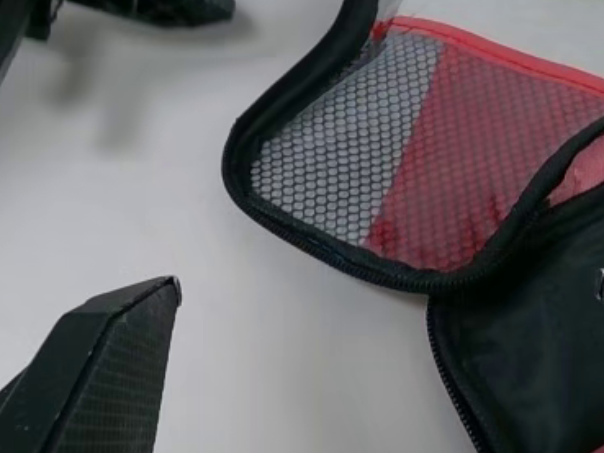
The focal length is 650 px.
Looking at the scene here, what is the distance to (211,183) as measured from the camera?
25.8cm

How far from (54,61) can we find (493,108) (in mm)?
196

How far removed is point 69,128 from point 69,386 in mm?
231

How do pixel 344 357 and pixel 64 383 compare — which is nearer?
pixel 64 383

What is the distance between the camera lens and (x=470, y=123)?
0.24m

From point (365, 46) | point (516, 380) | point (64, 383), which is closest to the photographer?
point (64, 383)

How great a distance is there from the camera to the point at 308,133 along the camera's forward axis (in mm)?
249

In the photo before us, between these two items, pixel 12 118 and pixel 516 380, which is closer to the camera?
pixel 516 380

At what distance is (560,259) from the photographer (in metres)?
0.21

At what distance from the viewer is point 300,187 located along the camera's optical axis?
23.7 centimetres

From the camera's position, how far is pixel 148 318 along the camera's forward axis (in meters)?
0.09

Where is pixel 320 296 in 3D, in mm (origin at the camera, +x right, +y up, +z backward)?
(6, -25, -228)

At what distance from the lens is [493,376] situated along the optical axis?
19.2 centimetres

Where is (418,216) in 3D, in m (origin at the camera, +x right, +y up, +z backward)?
(0.041, 0.003, -0.226)

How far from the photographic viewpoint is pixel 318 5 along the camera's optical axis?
0.30m

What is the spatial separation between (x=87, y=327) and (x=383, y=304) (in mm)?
156

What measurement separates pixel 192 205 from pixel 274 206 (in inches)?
1.56

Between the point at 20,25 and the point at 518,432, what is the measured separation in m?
0.23

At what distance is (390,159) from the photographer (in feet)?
0.79

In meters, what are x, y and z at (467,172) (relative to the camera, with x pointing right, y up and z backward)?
(0.060, 0.020, -0.233)

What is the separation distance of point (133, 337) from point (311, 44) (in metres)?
0.23

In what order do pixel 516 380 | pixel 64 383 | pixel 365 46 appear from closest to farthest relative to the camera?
1. pixel 64 383
2. pixel 516 380
3. pixel 365 46
